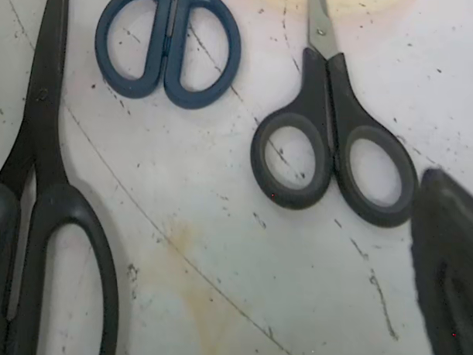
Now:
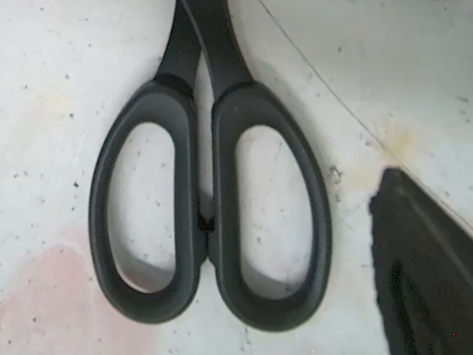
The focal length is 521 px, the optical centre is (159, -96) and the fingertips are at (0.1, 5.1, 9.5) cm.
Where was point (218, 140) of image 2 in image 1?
[33, 233]
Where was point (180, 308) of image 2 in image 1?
out of view
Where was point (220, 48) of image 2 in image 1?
[46, 154]
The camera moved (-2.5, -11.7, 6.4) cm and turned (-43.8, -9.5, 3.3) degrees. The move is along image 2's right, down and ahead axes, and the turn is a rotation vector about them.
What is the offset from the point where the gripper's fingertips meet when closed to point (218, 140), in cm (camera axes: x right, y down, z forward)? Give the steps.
Match in image 1: (33, 233)
Lens distortion: small
Without the rotation = (33, 233) rotated by (43.8, 9.5, -3.3) degrees = (142, -202)
Shift in y = -202 - 140 = -342 px
Pixels from centre = -202 - (-96) = -106 px
Depth = (focal length * move down - pixels from centre * move ahead) / shift = (521 * (-11.7) - (-106) * 6.4) / (-342) = (-6095.7 - (-678.4)) / (-342) = -5417.3 / (-342) = 15.8 cm
Right of the camera: about 1.8 cm
Down from the camera: about 6.7 cm
Offset = (right, down, depth) - fingertips = (1.8, 6.7, 15.8) - (0.1, 5.1, 9.5) = (1.7, 1.6, 6.3) cm
Between the fingers? no
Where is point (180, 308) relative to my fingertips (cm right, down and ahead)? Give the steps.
Match in image 1: out of view, so can't triangulate
Estimated depth: about 15.5 cm
Right of the camera: about 0.6 cm
Down from the camera: about 11.2 cm
Offset = (right, down, depth) - fingertips = (0.6, 11.2, 15.5) - (0.1, 5.1, 9.5) = (0.5, 6.1, 6.0) cm
Between the fingers? no
